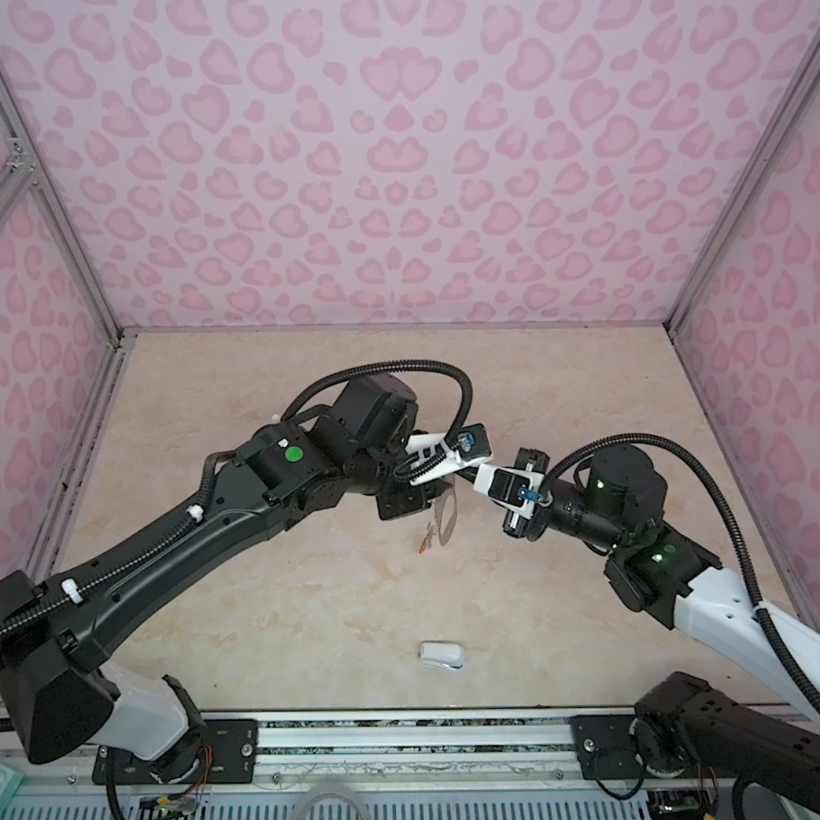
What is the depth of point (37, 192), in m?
0.98
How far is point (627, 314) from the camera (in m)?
1.25
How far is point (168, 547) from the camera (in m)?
0.45
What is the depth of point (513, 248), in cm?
111.8
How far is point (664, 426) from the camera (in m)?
1.07
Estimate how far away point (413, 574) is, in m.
0.90
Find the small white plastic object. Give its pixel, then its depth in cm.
(436, 653), 81.0 cm
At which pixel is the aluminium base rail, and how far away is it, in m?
(605, 744), 0.748 m
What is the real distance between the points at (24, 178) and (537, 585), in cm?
99.7
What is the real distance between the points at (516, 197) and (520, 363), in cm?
32.0
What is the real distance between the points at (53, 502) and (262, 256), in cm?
57.7
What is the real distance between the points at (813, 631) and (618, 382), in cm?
69.3
